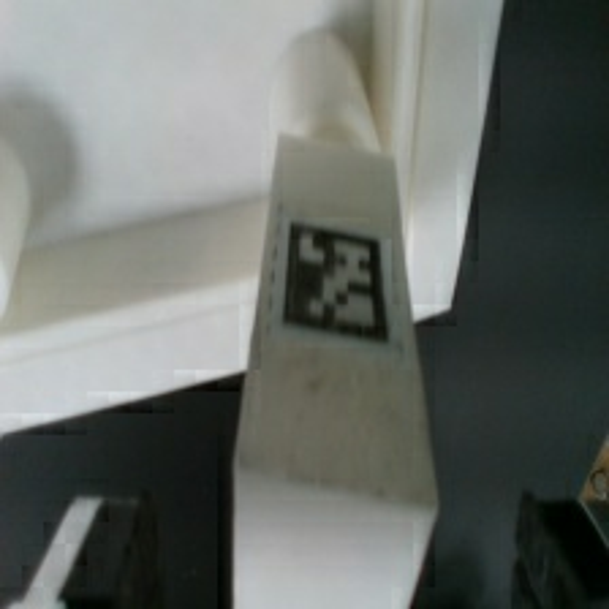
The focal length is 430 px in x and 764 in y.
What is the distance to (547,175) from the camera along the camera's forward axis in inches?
7.10

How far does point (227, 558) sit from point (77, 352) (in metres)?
0.143

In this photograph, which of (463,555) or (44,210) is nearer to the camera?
(44,210)

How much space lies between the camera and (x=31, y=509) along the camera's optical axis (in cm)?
21.7

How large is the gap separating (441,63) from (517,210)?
86mm

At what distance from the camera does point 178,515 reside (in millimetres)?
238

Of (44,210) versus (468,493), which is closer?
(44,210)

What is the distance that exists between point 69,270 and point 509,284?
0.615ft

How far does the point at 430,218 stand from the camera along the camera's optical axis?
0.470ft

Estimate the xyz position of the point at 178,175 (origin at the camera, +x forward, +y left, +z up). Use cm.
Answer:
(15.3, 4.7, 2.5)

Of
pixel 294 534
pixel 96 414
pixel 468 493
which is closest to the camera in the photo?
pixel 294 534

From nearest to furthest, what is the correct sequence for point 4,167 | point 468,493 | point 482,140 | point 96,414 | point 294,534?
point 294,534, point 4,167, point 482,140, point 96,414, point 468,493

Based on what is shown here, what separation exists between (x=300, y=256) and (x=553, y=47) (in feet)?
0.394

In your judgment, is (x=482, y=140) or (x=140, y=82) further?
(x=482, y=140)

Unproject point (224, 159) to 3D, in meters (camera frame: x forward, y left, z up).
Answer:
(0.153, 0.030, 0.028)

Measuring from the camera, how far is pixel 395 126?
12.7 centimetres

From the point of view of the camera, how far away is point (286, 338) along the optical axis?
0.265 ft

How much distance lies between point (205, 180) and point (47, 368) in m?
0.065

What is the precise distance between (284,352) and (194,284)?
0.258ft

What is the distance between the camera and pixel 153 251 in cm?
15.6

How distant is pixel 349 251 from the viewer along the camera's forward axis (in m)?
0.095

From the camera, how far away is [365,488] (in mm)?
68

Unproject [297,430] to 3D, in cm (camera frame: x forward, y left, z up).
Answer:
(7.1, 0.2, -1.2)
